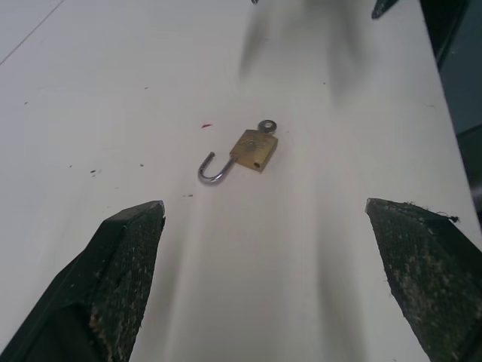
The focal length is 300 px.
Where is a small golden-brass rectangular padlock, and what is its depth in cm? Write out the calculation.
Position in the image: (253, 150)
Endpoints: (239, 139), (270, 158)
Size in the image = sqrt((270 - 239)^2 + (158 - 139)^2) = 36 px
Real size: about 2.4 cm
Depth = focal length * real size / size in the image = 300 * 2.4 / 36 = 20.0 cm
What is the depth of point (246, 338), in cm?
13.6
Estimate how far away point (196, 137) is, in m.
0.204
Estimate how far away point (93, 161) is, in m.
0.200
